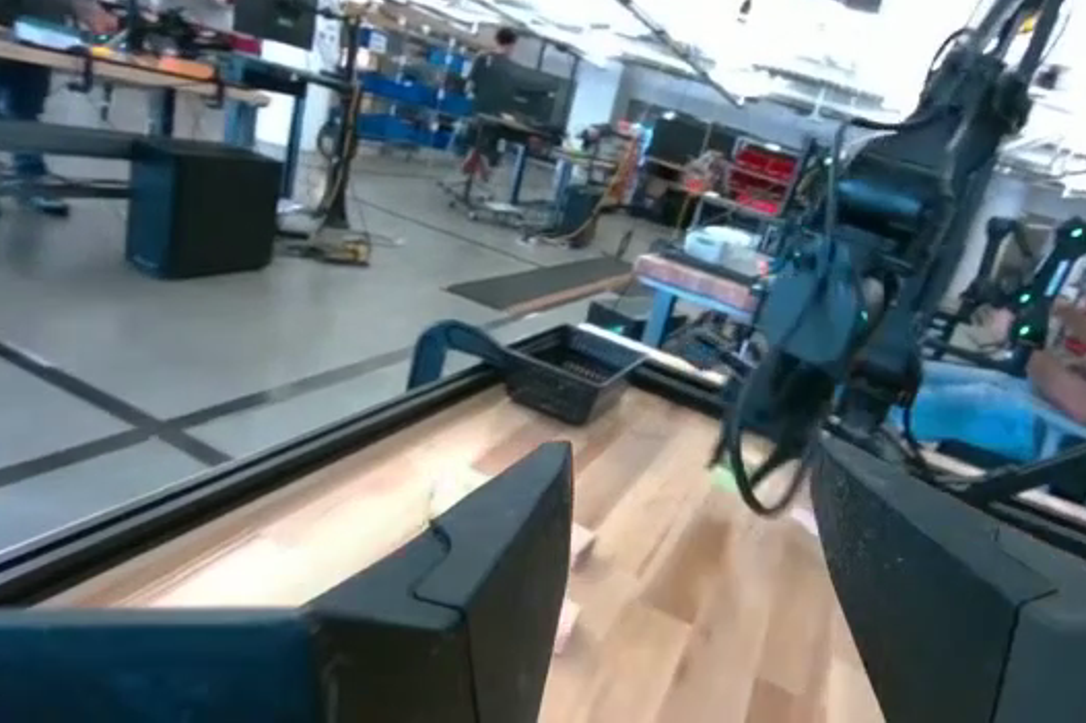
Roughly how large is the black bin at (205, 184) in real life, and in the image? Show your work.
True size ~ 57.2 cm
Edges: (198, 274), (208, 142)
Apparent size = sqrt((208 - 198)**2 + (274 - 142)**2) = 132 px
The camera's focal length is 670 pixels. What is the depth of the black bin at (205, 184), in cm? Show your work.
Depth = focal length * true size / apparent size = 670 * 57.2 / 132 = 290.3 cm
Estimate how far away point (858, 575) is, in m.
0.090
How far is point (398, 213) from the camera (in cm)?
499.1
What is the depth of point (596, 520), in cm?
49.0
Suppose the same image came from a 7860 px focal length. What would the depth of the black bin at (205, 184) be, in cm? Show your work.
Depth = focal length * true size / apparent size = 7860 * 57.2 / 132 = 3406.0 cm
